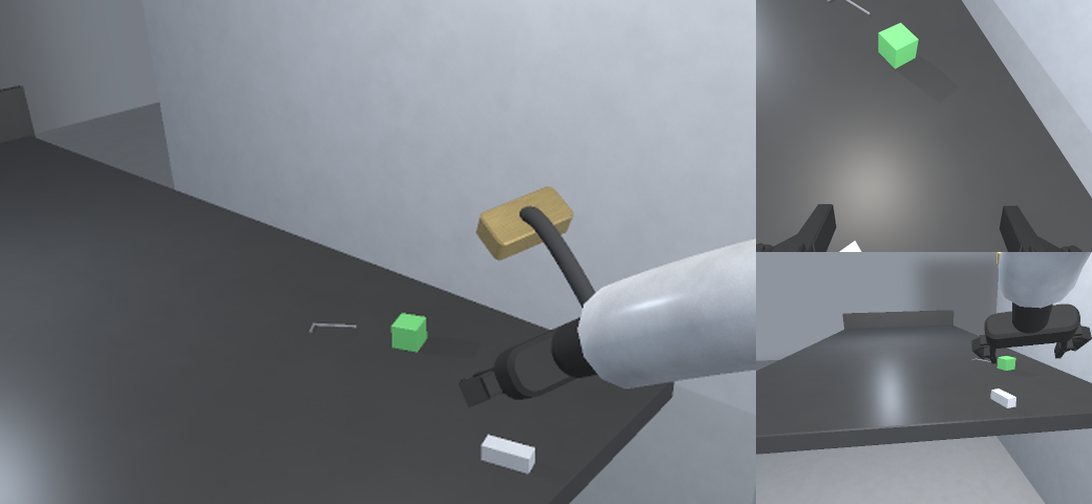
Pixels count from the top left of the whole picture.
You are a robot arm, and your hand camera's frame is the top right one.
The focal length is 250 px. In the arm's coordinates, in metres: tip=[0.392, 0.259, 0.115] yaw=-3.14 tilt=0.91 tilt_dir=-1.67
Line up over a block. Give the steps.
Block: pixel (898, 45)
Where the gripper would land, going straight down: (906, 232)
Error right in the image ≈ -0.019 m
Error up in the image ≈ 0.175 m
Image right, in the arm's axes = (cos(yaw), sin(yaw)) = (cos(-3.14), sin(-3.14)) = (-1.000, -0.002)
Image up, in the arm's axes = (-sin(yaw), cos(yaw)) = (0.002, -1.000)
Move = error right × image right + error up × image up = -0.019 × (-1.000, -0.002) + 0.175 × (0.002, -1.000) = (0.019, -0.175) m
Goal = tip + move = (0.392, 0.259) + (0.019, -0.175) = (0.411, 0.084) m
Length of the move = √(0.019² + (-0.175)²) = 0.176 m
Lined up already (within 0.02 m)? 0.176 ≥ 0.02, so no
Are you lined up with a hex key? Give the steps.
Hex key: pixel (856, 6)
Where the gripper would land, going straight down: (906, 232)
Error right in the image ≈ -0.074 m
Error up in the image ≈ 0.265 m
Image right, in the arm's axes = (cos(yaw), sin(yaw)) = (cos(-3.14), sin(-3.14)) = (-1.000, -0.002)
Image up, in the arm's axes = (-sin(yaw), cos(yaw)) = (0.002, -1.000)
Move = error right × image right + error up × image up = -0.074 × (-1.000, -0.002) + 0.265 × (0.002, -1.000) = (0.075, -0.265) m
Goal = tip + move = (0.392, 0.259) + (0.075, -0.265) = (0.467, -0.006) m
Length of the move = √(0.075² + (-0.265)²) = 0.275 m
Lined up (within 0.02 m)? 0.275 ≥ 0.02, so no
